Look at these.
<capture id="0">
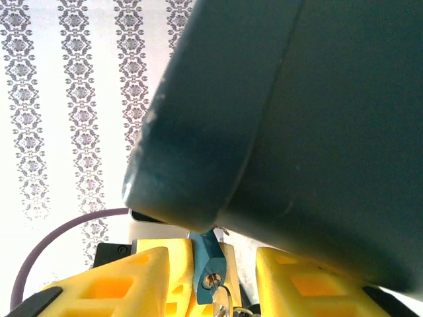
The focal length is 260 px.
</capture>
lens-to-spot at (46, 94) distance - 650mm
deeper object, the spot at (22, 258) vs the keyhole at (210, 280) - The spot at (22, 258)
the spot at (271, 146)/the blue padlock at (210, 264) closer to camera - The spot at (271, 146)
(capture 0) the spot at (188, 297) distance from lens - 116mm
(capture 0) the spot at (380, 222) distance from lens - 57mm
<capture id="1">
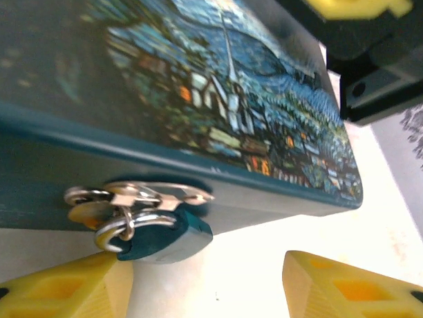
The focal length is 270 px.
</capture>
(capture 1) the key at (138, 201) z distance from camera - 58mm
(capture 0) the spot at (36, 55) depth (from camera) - 641mm
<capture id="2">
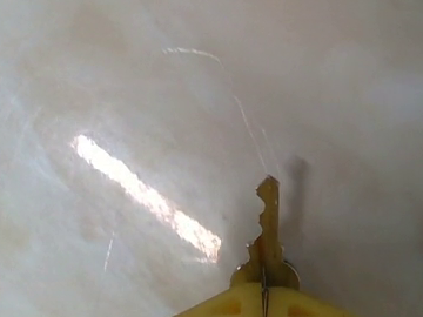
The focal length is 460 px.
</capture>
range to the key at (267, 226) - 95mm
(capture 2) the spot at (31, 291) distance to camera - 114mm
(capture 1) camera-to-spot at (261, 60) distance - 81mm
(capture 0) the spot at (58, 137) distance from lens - 661mm
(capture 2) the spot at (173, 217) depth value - 101mm
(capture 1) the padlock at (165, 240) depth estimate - 74mm
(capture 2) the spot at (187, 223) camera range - 100mm
